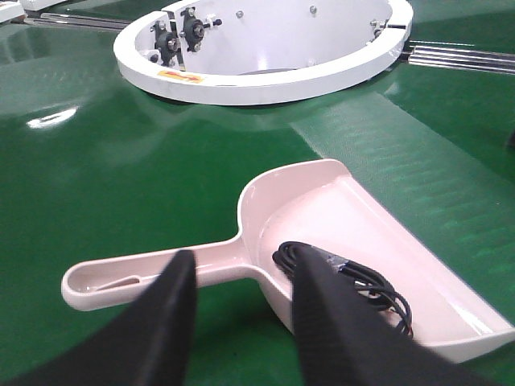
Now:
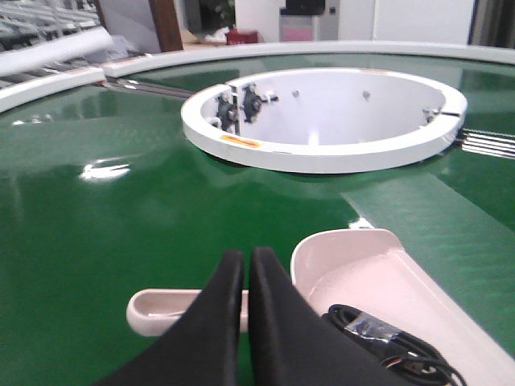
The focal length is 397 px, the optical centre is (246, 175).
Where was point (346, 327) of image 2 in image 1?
[295, 264]
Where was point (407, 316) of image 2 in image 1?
[355, 242]
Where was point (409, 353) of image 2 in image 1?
[356, 282]
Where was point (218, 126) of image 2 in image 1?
[157, 59]
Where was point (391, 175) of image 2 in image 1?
[339, 99]
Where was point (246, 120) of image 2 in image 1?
[189, 48]
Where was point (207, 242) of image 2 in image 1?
[154, 191]
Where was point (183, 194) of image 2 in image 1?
[125, 140]
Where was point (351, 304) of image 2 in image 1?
[300, 239]
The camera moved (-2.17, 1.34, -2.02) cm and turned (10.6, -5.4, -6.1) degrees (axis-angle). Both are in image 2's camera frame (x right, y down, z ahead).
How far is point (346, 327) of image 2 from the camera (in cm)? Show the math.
In image 1: (295, 264)
Lens distortion: small
With the camera's turn undone = (295, 264) rotated by (-10.6, 5.4, 6.1) degrees = (323, 355)
Parallax in y = 355 - 327 = 28 px
Pixels from centre = 355 - 175 = 180 px
Depth = (focal length · move down - pixels from centre · move ahead) / parallax = (397 · 1.34 - 180 · (-2.02)) / 28 = (531.98 - (-363.6)) / 28 = 895.58 / 28 = 32.0 cm
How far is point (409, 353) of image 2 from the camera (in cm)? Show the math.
In image 1: (356, 282)
Lens distortion: small
With the camera's turn undone = (356, 282) rotated by (-10.6, 5.4, 6.1) degrees = (390, 386)
Parallax in y = 386 - 353 = 33 px
Pixels from centre = 386 - 175 = 211 px
Depth = (focal length · move down - pixels from centre · move ahead) / parallax = (397 · 1.34 - 211 · (-2.02)) / 33 = (531.98 - (-426.22)) / 33 = 958.2 / 33 = 29.0 cm
